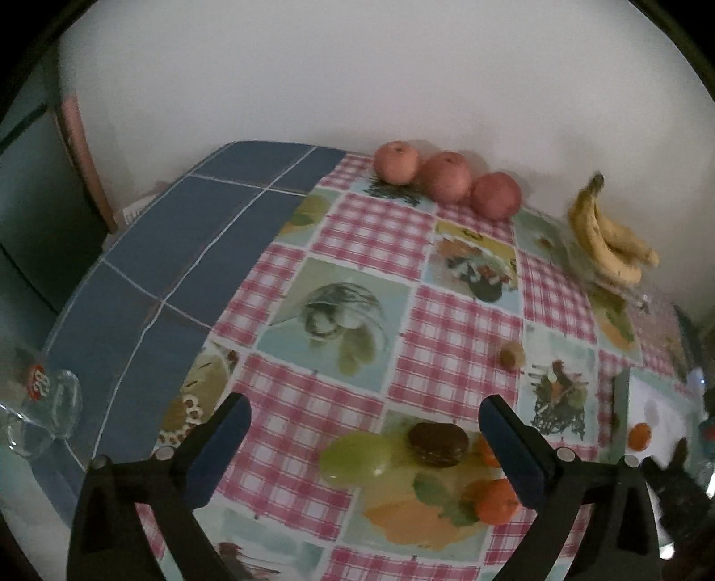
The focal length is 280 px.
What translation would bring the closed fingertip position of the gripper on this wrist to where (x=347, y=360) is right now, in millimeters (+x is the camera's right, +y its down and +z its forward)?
(-12, 5, 102)

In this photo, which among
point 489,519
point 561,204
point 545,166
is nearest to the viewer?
point 489,519

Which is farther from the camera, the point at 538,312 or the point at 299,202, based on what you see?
the point at 299,202

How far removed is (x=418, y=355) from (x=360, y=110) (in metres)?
0.41

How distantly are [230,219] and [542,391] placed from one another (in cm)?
42.3

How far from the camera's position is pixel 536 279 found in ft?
0.98

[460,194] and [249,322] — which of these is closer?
[249,322]

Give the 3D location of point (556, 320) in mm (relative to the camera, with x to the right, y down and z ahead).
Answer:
(230, 7, 267)

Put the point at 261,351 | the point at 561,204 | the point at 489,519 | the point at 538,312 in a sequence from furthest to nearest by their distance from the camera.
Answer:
the point at 561,204 > the point at 538,312 > the point at 261,351 > the point at 489,519

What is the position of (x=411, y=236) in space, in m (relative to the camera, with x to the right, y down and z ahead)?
(0.059, -0.093, 0.315)

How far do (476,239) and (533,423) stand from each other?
0.762 ft

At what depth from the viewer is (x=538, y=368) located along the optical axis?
9.38 inches

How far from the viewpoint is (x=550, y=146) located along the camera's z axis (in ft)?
0.99

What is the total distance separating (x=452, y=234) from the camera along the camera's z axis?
0.33 metres

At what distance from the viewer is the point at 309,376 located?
0.729 feet

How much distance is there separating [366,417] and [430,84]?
46.0 centimetres

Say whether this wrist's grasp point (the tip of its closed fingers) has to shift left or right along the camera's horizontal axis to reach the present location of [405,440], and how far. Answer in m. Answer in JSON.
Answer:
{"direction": "right", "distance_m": 0.035}

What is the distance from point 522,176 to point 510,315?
278 mm

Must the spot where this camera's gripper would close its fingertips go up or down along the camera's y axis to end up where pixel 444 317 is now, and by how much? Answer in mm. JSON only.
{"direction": "up", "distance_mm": 32}

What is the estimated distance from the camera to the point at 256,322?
0.24 m

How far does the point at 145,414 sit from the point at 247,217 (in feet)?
0.87

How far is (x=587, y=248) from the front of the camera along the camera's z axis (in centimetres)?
26.4

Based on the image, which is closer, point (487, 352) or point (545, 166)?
point (487, 352)

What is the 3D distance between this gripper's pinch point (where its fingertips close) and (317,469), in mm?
103

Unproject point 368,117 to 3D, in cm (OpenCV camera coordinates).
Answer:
(1.1, -33.6, 38.3)

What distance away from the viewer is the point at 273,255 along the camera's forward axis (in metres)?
0.29

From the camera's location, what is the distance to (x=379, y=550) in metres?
0.15
